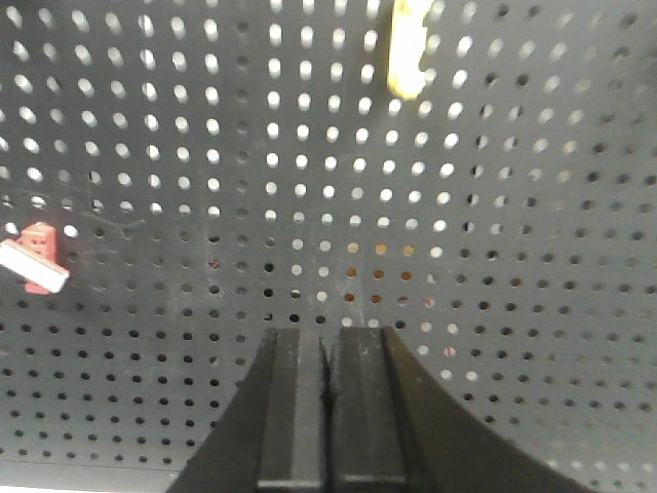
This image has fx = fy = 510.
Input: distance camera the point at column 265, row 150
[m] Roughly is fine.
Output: ~0.27 m
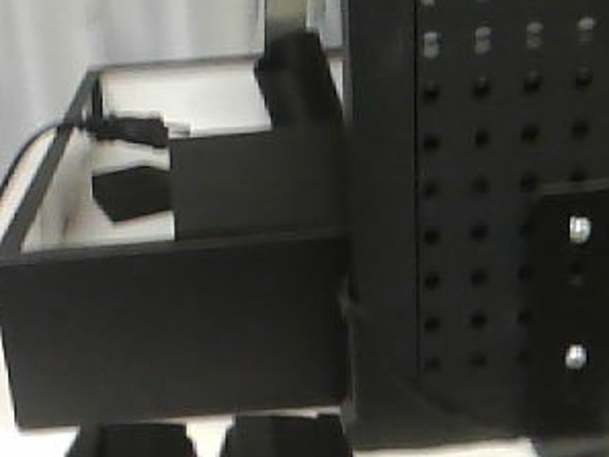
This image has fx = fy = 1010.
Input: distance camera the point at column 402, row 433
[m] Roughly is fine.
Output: ~0.36 m
